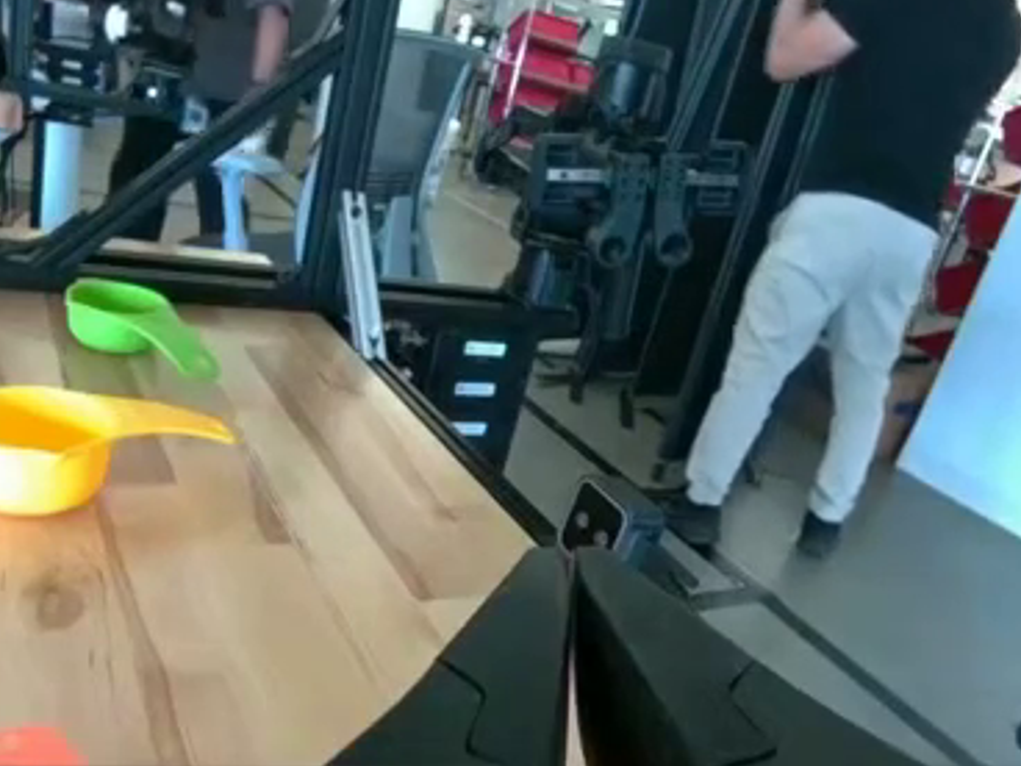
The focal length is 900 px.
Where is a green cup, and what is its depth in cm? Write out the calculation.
Pixel: (129, 320)
Edge pixels: (67, 304), (201, 341)
Apparent size = sqrt((201 - 67)^2 + (341 - 304)^2) = 139 px
Physical size: about 9.5 cm
Distance = focal length * physical size / apparent size = 900 * 9.5 / 139 = 61.5 cm
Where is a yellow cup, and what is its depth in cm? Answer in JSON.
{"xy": [34, 431], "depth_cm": 44.4}
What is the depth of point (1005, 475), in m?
3.20
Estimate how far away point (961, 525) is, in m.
3.35
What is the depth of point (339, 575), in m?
0.44
